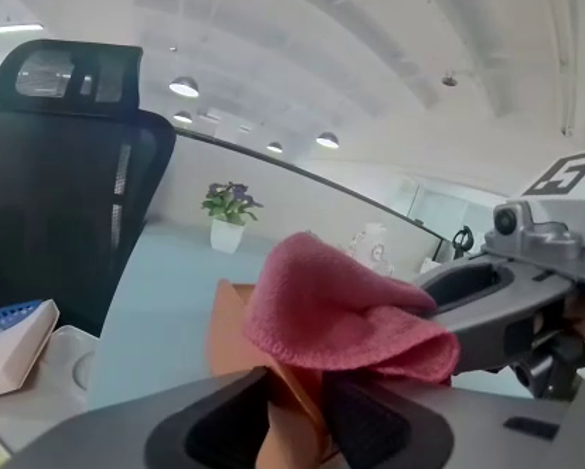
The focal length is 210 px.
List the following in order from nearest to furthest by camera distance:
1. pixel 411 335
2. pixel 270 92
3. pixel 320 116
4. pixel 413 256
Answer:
1. pixel 411 335
2. pixel 413 256
3. pixel 270 92
4. pixel 320 116

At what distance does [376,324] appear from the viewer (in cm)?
8.2

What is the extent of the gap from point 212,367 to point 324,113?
17.803 feet

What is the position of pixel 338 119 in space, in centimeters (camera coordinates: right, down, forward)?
(108.3, -275.6, 477.1)

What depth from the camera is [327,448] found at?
72 millimetres

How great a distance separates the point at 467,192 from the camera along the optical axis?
12.239 feet

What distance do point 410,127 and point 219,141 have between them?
4531 millimetres

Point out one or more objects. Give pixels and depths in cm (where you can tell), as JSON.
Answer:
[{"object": "black office chair", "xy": [61, 195]}, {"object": "cloth", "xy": [345, 310], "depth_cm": 8.8}]

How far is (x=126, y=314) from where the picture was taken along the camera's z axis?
0.189 metres

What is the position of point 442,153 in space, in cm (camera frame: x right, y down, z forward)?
(269.2, -151.8, 331.9)

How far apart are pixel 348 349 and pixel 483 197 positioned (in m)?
5.189

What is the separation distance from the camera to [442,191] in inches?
165.56

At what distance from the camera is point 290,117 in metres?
4.928

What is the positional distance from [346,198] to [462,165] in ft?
12.014

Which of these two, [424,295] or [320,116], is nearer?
[424,295]

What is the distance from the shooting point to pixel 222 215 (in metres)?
0.422

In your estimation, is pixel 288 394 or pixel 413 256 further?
pixel 413 256

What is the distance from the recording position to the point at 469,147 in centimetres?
294.7
